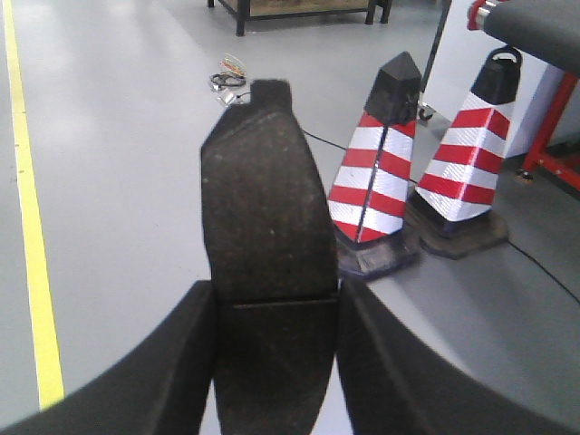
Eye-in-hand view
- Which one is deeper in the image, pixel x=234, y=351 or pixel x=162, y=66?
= pixel x=162, y=66
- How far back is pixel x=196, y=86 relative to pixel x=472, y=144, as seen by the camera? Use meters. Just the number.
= 0.98
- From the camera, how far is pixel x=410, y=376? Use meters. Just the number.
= 0.07
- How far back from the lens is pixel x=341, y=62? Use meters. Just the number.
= 2.82
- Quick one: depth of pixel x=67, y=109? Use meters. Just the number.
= 2.13
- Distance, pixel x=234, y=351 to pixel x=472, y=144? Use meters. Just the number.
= 1.46
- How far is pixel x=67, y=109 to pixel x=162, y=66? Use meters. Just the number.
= 0.65
